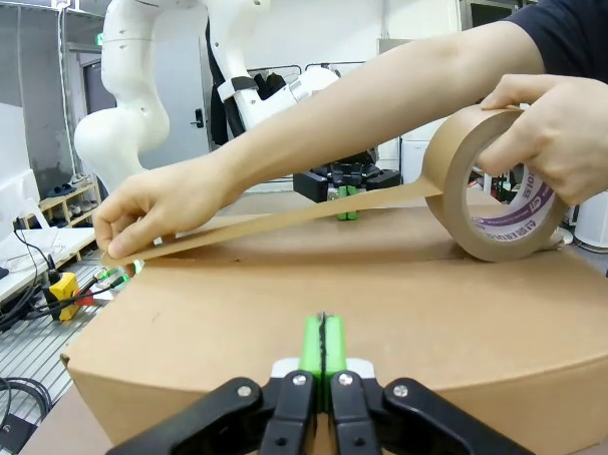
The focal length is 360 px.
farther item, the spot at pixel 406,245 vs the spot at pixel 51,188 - The spot at pixel 51,188.
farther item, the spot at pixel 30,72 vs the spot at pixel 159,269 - The spot at pixel 30,72.
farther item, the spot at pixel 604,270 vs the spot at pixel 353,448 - The spot at pixel 604,270.
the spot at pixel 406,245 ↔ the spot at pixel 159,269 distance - 19.4 cm.
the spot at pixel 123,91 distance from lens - 61.1 cm.
